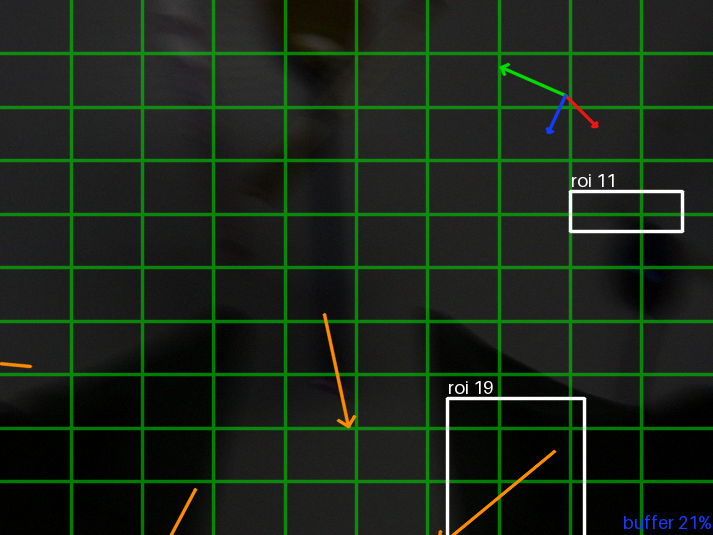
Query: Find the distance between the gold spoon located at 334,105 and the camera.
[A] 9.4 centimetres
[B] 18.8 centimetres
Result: [B]
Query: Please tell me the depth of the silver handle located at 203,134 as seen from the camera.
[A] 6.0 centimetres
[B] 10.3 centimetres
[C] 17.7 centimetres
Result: [C]
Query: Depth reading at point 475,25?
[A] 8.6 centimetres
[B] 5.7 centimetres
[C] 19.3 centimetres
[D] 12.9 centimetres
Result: [C]
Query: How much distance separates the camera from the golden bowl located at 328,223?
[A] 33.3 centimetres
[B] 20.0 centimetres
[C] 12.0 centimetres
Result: [B]
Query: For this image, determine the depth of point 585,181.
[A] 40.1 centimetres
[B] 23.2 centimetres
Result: [B]
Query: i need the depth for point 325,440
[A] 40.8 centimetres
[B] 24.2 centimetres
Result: [B]
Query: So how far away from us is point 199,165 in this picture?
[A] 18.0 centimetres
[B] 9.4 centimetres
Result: [A]
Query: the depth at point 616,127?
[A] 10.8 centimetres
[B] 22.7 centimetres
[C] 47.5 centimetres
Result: [B]
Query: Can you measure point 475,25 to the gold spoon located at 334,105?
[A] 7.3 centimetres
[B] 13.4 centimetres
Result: [A]
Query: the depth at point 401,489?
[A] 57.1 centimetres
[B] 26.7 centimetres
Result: [B]
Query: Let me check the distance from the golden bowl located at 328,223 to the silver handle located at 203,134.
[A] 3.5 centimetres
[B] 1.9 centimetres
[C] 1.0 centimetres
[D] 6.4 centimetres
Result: [D]
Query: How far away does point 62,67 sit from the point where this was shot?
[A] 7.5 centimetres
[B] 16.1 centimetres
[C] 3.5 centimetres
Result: [B]
